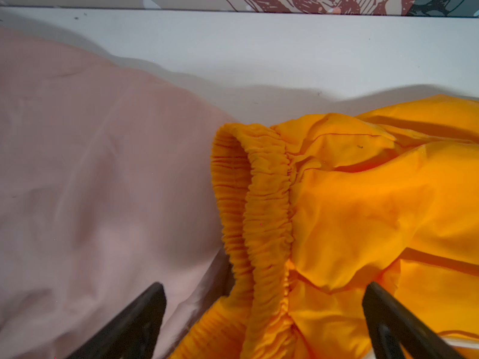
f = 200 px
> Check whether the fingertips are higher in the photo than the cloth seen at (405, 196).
No.
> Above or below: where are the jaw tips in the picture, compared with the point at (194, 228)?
Below.
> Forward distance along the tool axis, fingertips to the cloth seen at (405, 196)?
Around 0.078 m.
